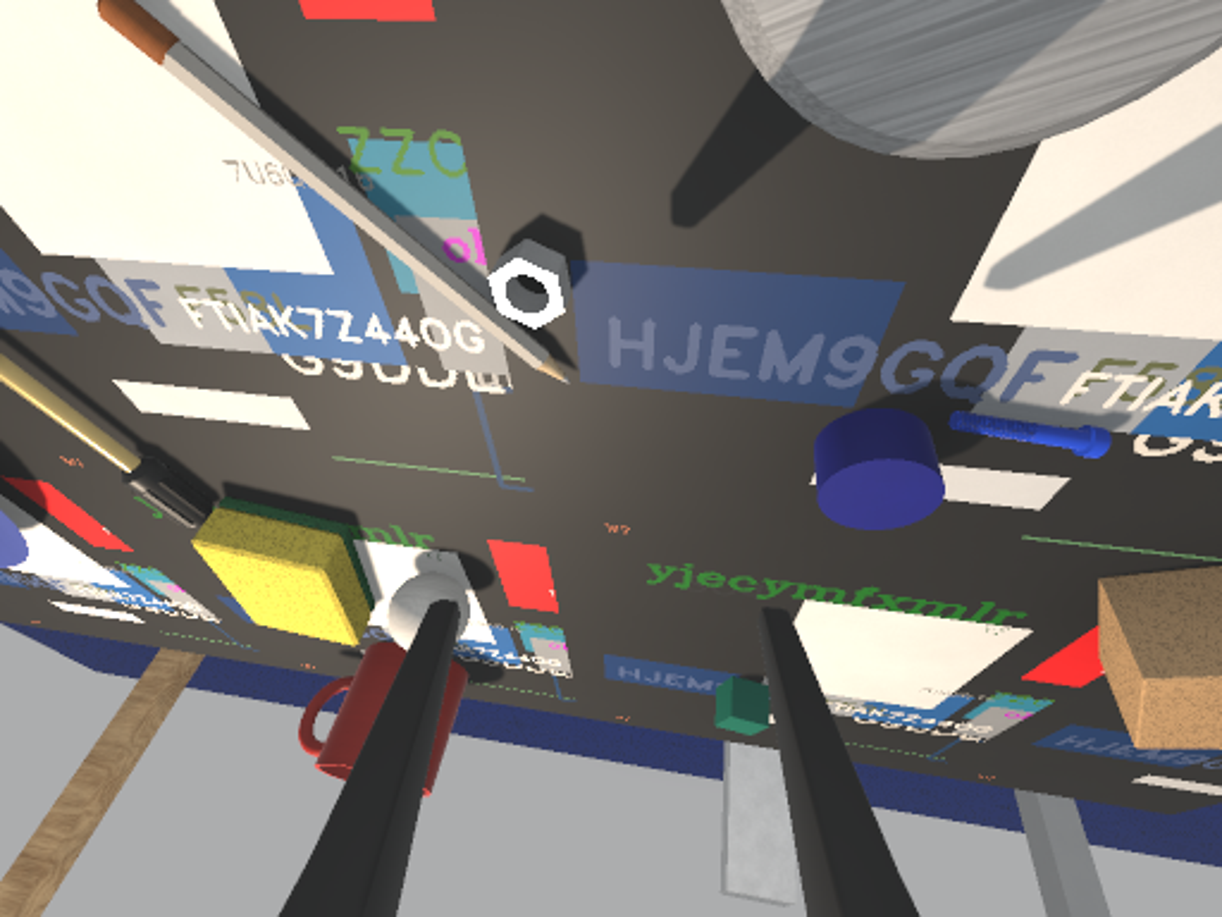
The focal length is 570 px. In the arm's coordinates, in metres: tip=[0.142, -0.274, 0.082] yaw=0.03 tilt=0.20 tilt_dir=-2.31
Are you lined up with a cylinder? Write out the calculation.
Cylinder: pixel (877, 469)
Going straight down, the gripper lands at: (647, 391)
Offset right in the picture ≈ 0.072 m
Offset up in the picture ≈ 0.000 m
Picture right, in the arm's axes = (cos(yaw), sin(yaw)) = (cos(0.03), sin(0.03)) = (1.000, 0.030)
Picture up, in the arm's axes = (-sin(yaw), cos(yaw)) = (-0.030, 1.000)
Move = offset right × picture right + offset up × picture up = 0.072 × (1.000, 0.030) + 0.000 × (-0.030, 1.000) = (0.072, 0.002) m
Target = tip + move = (0.142, -0.274) + (0.072, 0.002) = (0.214, -0.272) m
Distance to move = √(0.072² + 0.002²) = 0.072 m
Lined up (within 0.02 m)? 0.072 ≥ 0.02, so no
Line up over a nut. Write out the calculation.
Nut: pixel (519, 294)
Going straight down, the gripper lands at: (647, 391)
Offset right in the picture ≈ -0.038 m
Offset up in the picture ≈ 0.035 m
Picture right, in the arm's axes = (cos(yaw), sin(yaw)) = (cos(0.03), sin(0.03)) = (1.000, 0.030)
Picture up, in the arm's axes = (-sin(yaw), cos(yaw)) = (-0.030, 1.000)
Move = offset right × picture right + offset up × picture up = -0.038 × (1.000, 0.030) + 0.035 × (-0.030, 1.000) = (-0.039, 0.034) m
Target = tip + move = (0.142, -0.274) + (-0.039, 0.034) = (0.103, -0.240) m
Distance to move = √((-0.039)² + 0.034²) = 0.052 m
Lined up before moving (within 0.02 m)? 0.052 ≥ 0.02, so no
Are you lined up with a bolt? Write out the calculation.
Bolt: pixel (1037, 431)
Going straight down, the gripper lands at: (647, 391)
Offset right in the picture ≈ 0.116 m
Offset up in the picture ≈ 0.009 m (as if seen from straight overhead; perspective puts the point's pixel below the landing spot)
Picture right, in the arm's axes = (cos(yaw), sin(yaw)) = (cos(0.03), sin(0.03)) = (1.000, 0.030)
Picture up, in the arm's axes = (-sin(yaw), cos(yaw)) = (-0.030, 1.000)
Move = offset right × picture right + offset up × picture up = 0.116 × (1.000, 0.030) + 0.009 × (-0.030, 1.000) = (0.116, 0.012) m
Target = tip + move = (0.142, -0.274) + (0.116, 0.012) = (0.258, -0.262) m
Distance to move = √(0.116² + 0.012²) = 0.117 m
Lined up (within 0.02 m)? 0.117 ≥ 0.02, so no
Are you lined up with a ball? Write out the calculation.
Ball: pixel (416, 602)
Going straight down, the gripper lands at: (647, 391)
Offset right in the picture ≈ -0.106 m
Offset up in the picture ≈ -0.139 m
Picture right, in the arm's axes = (cos(yaw), sin(yaw)) = (cos(0.03), sin(0.03)) = (1.000, 0.030)
Picture up, in the arm's axes = (-sin(yaw), cos(yaw)) = (-0.030, 1.000)
Move = offset right × picture right + offset up × picture up = -0.106 × (1.000, 0.030) + (-0.139) × (-0.030, 1.000) = (-0.102, -0.142) m
Target = tip + move = (0.142, -0.274) + (-0.102, -0.142) = (0.040, -0.416) m
Distance to move = √((-0.102)² + (-0.142)²) = 0.175 m
Lined up (within 0.02 m)? 0.175 ≥ 0.02, so no
